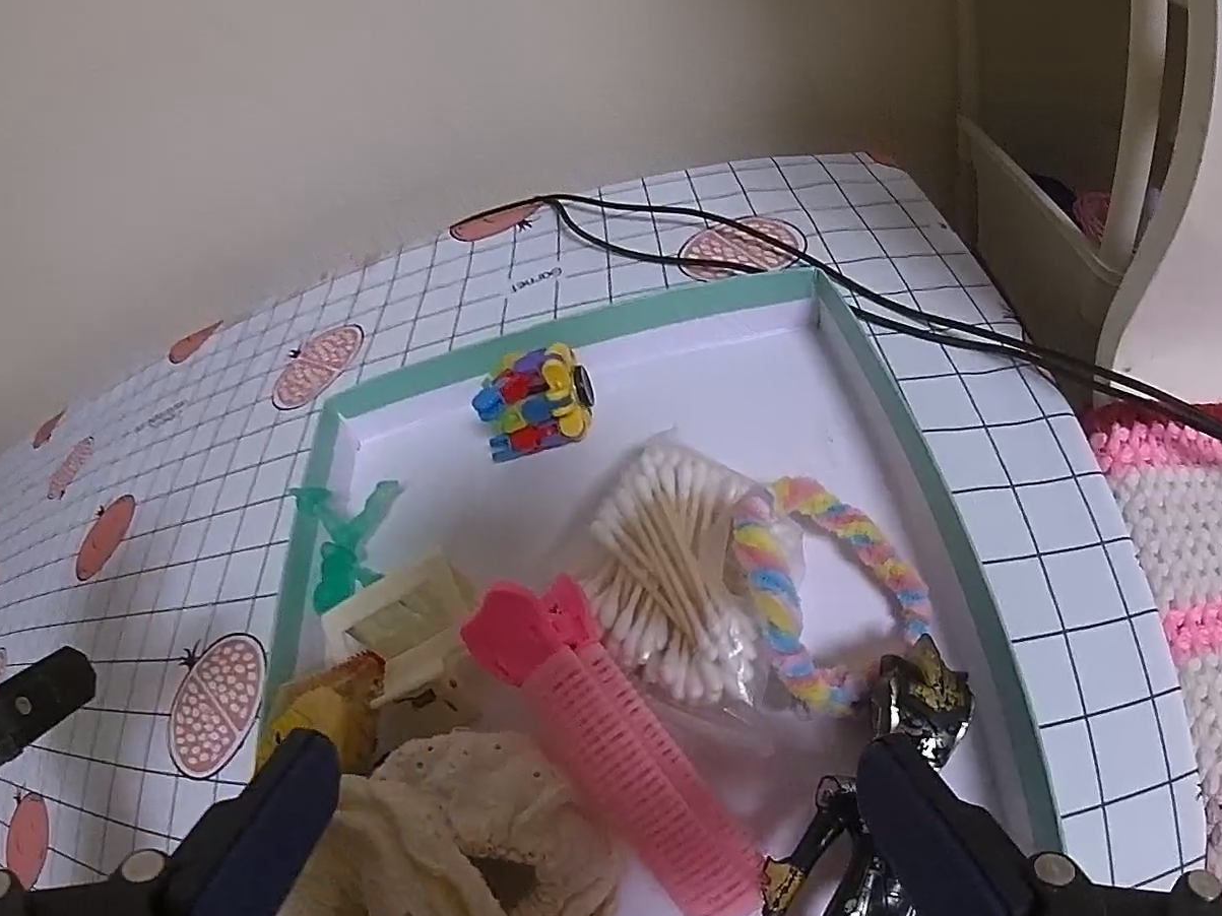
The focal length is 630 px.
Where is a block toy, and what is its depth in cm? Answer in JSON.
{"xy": [536, 405], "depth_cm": 22.8}
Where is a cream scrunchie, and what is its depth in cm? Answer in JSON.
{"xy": [430, 903], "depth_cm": 11.2}
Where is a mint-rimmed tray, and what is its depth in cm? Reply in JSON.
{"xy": [960, 552], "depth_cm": 16.5}
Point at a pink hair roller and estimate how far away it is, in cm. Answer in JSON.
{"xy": [633, 750], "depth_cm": 15.2}
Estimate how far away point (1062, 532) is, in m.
0.182
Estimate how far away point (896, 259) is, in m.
0.272
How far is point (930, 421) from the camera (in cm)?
22.0
